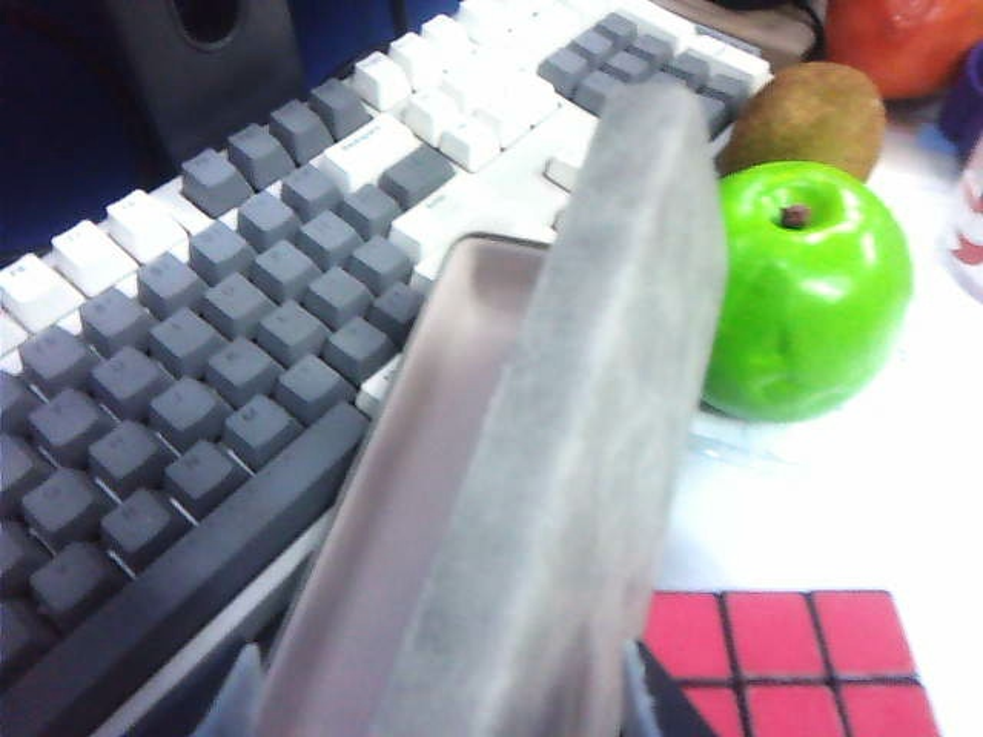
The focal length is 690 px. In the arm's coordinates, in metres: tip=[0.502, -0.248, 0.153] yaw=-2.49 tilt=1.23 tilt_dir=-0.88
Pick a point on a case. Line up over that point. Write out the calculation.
Case: at (569, 462)
Spot straight below the gripper: (436, 649)
Error right in the picture: about 0.019 m
Error up in the picture: about 0.022 m
Picture right, in the arm's axes = (cos(yaw), sin(yaw)) = (cos(-2.49), sin(-2.49)) = (-0.795, -0.606)
Picture up, in the arm's axes = (-sin(yaw), cos(yaw)) = (0.606, -0.795)
Move = error right * picture right + error up * picture up = 0.019 * (-0.795, -0.606) + 0.022 * (0.606, -0.795) = (-0.002, -0.029) m
Goal = tip + move = (0.502, -0.248) + (-0.002, -0.029) = (0.500, -0.277) m
Distance to move = sqrt((-0.002)^2 + (-0.029)^2) = 0.029 m
Lined up already (within 0.02 m)? 0.029 >= 0.02, so no
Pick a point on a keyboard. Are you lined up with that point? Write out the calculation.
Keyboard: at (232, 323)
Spot straight below the gripper: (436, 649)
Error right in the picture: about -0.078 m
Error up in the picture: about 0.112 m
Picture right, in the arm's axes = (cos(yaw), sin(yaw)) = (cos(-2.49), sin(-2.49)) = (-0.795, -0.606)
Picture up, in the arm's axes = (-sin(yaw), cos(yaw)) = (0.606, -0.795)
Move = error right * picture right + error up * picture up = -0.078 * (-0.795, -0.606) + 0.112 * (0.606, -0.795) = (0.130, -0.042) m
Goal = tip + move = (0.502, -0.248) + (0.130, -0.042) = (0.632, -0.290) m
Distance to move = sqrt(0.130^2 + (-0.042)^2) = 0.137 m
Lined up (within 0.02 m)? 0.137 >= 0.02, so no
